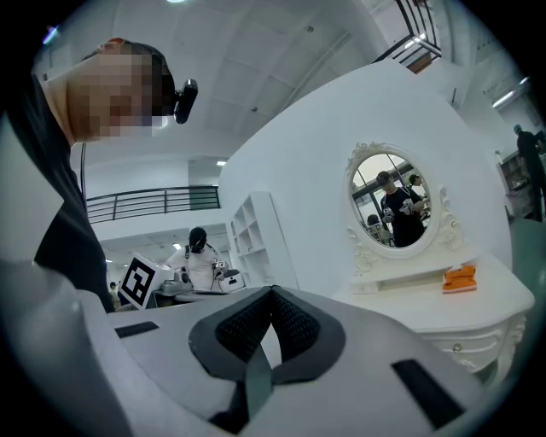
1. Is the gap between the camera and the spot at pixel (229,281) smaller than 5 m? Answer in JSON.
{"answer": true}
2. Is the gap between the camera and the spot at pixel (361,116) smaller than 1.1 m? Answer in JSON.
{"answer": true}
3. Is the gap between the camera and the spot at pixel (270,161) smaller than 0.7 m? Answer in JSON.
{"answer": false}
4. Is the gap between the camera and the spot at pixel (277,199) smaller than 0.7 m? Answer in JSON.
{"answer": false}
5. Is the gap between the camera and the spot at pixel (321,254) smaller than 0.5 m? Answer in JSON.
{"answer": false}
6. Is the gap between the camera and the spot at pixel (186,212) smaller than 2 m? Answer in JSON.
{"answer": false}
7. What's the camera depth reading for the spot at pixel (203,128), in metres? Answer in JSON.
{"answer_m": 3.71}
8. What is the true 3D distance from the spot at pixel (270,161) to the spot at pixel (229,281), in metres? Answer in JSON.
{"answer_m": 2.25}
